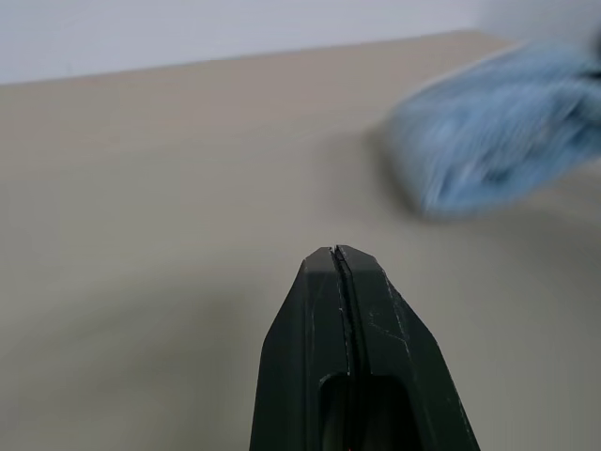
* **distance camera to the spot at (389, 307):** 6.9 centimeters
* **depth reading for the spot at (285, 381):** 5.7 centimeters
* **depth at the spot at (519, 168):** 22.4 centimeters
* **the spot at (301, 303) distance to camera:** 7.0 centimeters
